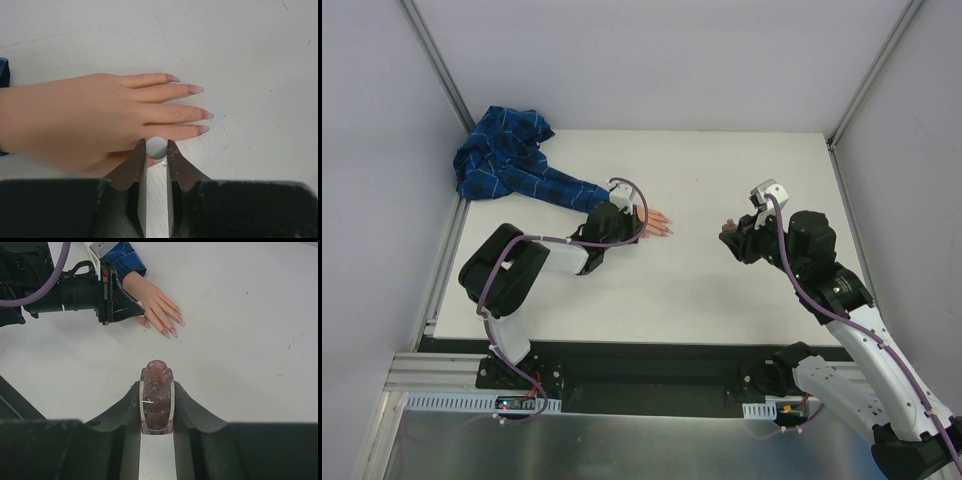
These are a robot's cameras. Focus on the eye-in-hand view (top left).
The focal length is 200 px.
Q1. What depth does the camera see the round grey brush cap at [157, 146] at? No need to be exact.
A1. 5 inches

